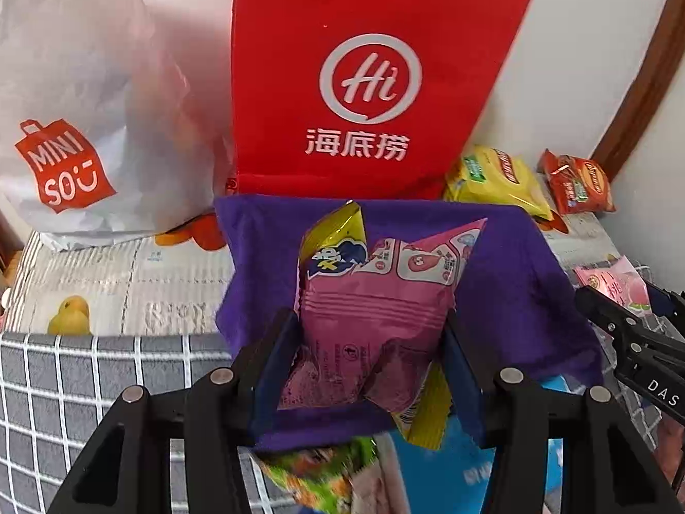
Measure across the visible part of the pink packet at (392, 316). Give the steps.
True size ≈ 5.1 cm
Endpoints: (305, 283), (440, 335)
Size in the image = √((440 − 305)² + (335 − 283)²) = 145 px
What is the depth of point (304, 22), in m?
0.186
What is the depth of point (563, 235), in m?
0.420
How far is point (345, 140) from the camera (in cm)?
27.8
